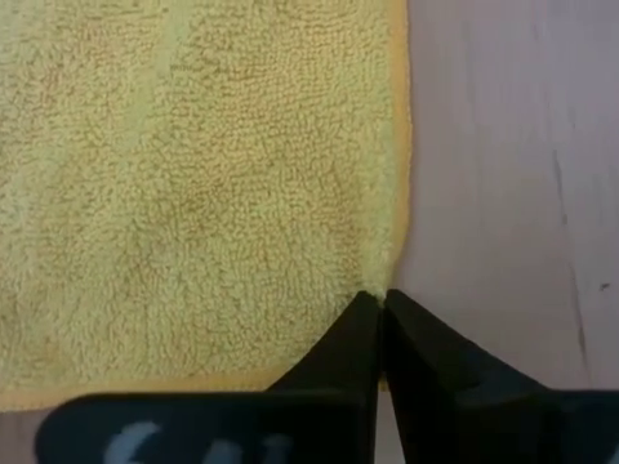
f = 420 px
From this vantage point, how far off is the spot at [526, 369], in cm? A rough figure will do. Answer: 11cm
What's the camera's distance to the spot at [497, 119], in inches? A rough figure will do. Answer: 5in
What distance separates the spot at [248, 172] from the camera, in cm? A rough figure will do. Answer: 11cm
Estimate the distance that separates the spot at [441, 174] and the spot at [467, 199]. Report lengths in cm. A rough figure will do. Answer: 1cm
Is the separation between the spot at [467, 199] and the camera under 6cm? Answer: no
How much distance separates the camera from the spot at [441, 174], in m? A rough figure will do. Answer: 0.12m
